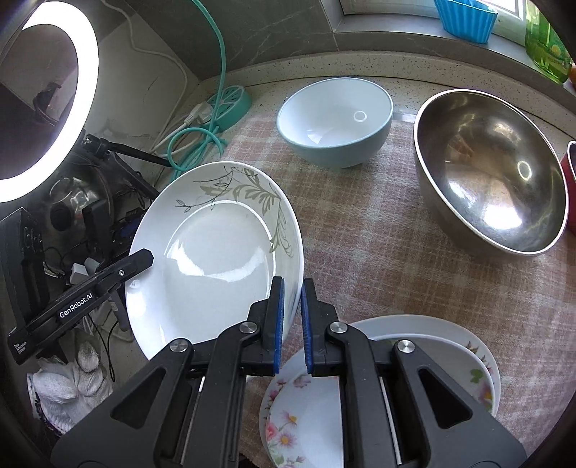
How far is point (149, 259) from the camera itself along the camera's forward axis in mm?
179

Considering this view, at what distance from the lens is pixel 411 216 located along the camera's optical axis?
0.571 ft

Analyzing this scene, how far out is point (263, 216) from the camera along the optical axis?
165 mm

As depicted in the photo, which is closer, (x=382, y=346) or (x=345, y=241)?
(x=382, y=346)

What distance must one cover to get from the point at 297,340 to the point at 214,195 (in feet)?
0.485

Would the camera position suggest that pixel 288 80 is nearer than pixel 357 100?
No

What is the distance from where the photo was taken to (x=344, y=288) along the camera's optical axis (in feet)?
0.580

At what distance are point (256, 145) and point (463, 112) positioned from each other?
24.3 centimetres

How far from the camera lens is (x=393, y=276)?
16.4 centimetres

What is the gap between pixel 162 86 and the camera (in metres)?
0.363

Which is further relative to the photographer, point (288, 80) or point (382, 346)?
point (288, 80)

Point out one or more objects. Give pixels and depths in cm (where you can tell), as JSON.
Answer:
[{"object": "checked cloth", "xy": [378, 252], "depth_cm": 17.6}, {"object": "large steel bowl", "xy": [489, 169]}, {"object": "ring light", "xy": [46, 100]}, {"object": "light blue bowl", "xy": [334, 121], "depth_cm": 20.9}]

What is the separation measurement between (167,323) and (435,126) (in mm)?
279

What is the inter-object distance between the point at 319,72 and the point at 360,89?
198 mm

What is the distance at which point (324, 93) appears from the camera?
0.204m

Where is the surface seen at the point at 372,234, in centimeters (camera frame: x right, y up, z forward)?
(7.2, -0.6, 18.3)

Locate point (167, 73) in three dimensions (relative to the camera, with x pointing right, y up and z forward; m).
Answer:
(-0.277, 0.351, 0.357)

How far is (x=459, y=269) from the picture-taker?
5.58 inches
